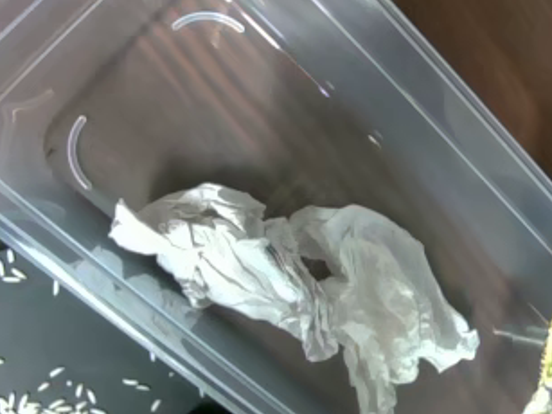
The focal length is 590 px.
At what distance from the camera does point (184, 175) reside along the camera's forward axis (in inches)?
11.05

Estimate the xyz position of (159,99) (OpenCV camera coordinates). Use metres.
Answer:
(-0.050, -0.047, 0.278)

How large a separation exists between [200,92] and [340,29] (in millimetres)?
82

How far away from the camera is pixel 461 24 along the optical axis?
0.988ft

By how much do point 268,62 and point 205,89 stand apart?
0.105 ft

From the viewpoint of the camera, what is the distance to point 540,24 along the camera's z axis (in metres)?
0.308

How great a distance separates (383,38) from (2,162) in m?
0.160

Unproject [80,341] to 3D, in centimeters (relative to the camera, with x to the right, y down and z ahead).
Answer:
(-8.3, 5.9, 27.1)

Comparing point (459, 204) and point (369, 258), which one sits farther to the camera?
point (459, 204)

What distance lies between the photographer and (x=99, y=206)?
275 mm

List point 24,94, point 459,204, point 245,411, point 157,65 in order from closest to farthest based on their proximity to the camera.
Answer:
point 245,411
point 24,94
point 157,65
point 459,204

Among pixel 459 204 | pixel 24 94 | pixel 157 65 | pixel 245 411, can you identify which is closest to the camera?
pixel 245 411

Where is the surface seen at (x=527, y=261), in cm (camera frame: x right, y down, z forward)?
(14.0, 3.0, 30.6)

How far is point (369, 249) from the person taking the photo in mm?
278

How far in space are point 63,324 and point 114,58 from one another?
4.60 inches

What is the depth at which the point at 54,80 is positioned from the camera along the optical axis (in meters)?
0.262

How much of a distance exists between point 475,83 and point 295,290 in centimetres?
15.5

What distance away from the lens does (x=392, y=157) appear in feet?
0.972

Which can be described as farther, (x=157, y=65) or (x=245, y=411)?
(x=157, y=65)

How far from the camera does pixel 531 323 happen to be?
1.029 feet

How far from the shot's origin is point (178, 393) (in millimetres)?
277

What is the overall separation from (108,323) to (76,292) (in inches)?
3.75

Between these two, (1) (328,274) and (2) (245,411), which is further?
(1) (328,274)
